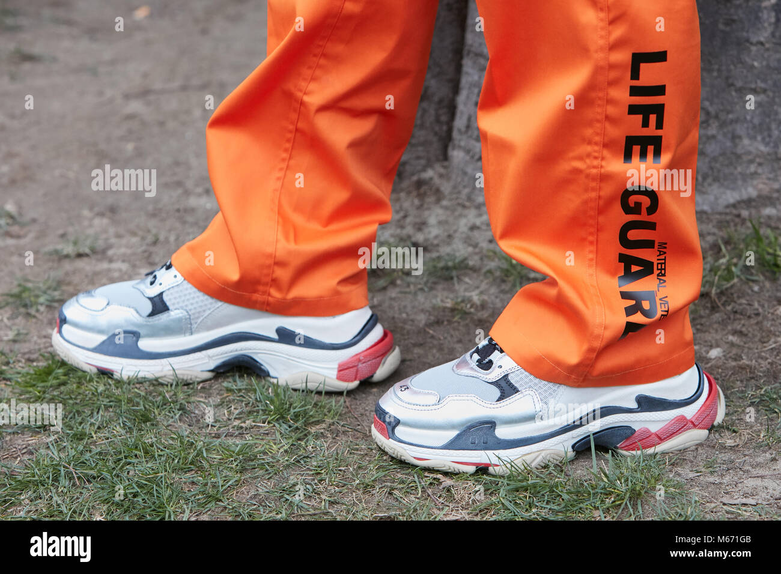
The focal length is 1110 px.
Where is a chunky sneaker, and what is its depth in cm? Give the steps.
Location: (534, 416)
Edges: (375, 419), (721, 413)
Apparent size = sqrt((721 - 375)^2 + (419 - 413)^2) = 346 px
Real size ≈ 31.9 cm
Distance from the camera = focal length * real size / apparent size = 1110 * 31.9 / 346 = 102.3 cm
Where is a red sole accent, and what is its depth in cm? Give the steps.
Location: (677, 423)
Edges: (622, 450), (718, 400)
Apparent size = sqrt((718 - 622)^2 + (450 - 400)^2) = 108 px
Real size ≈ 9.9 cm
Distance from the camera = focal length * real size / apparent size = 1110 * 9.9 / 108 = 101.8 cm
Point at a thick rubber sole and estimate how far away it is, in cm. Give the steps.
Location: (565, 451)
Edges: (390, 454), (721, 420)
Apparent size = sqrt((721 - 390)^2 + (454 - 420)^2) = 333 px
Real size ≈ 30.8 cm
Distance from the camera = focal length * real size / apparent size = 1110 * 30.8 / 333 = 102.7 cm
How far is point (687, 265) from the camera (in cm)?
96.9
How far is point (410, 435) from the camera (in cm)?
103.1
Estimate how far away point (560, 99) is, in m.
0.916
